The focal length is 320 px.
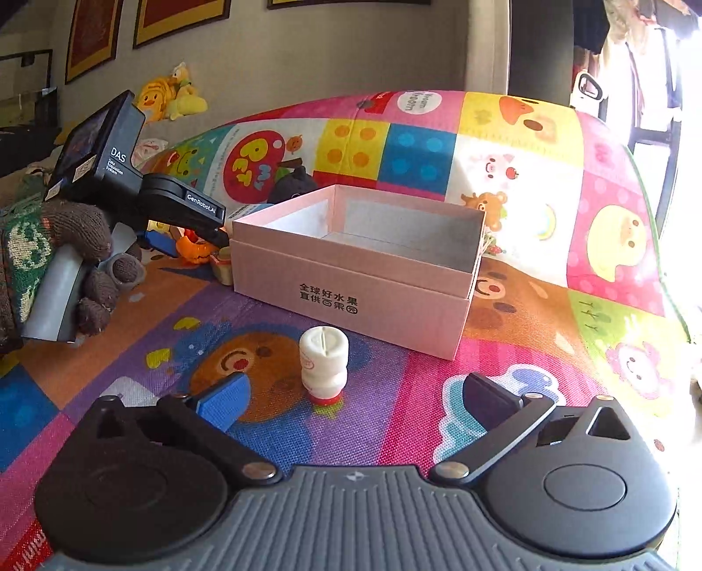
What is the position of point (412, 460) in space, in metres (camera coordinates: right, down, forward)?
(0.030, 0.086, 0.155)

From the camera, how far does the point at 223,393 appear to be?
10.3 cm

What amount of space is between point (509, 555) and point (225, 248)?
0.336 metres

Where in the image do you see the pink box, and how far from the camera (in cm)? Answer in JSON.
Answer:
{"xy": [351, 281], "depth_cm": 23.0}

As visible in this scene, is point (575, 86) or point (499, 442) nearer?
point (499, 442)

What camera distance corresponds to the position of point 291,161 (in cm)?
47.5

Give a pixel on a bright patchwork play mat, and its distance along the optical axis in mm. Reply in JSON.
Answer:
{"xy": [527, 185], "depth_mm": 400}

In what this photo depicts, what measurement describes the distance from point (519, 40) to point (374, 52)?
61.1 cm

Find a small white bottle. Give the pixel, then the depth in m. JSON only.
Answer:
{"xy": [324, 365], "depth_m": 0.166}

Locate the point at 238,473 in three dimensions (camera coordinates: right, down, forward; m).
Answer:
(-0.023, 0.035, 0.054)

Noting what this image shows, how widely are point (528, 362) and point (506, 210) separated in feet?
0.886

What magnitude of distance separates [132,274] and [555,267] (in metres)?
0.494

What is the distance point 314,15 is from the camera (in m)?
0.993

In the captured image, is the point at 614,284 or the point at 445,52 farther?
the point at 445,52

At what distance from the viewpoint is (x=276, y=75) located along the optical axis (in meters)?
1.145

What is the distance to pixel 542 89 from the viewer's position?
70.6 centimetres

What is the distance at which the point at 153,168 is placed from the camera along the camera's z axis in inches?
21.60

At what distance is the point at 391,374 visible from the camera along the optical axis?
214 millimetres

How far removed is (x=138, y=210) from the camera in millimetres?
205

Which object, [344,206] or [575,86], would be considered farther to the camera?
[575,86]
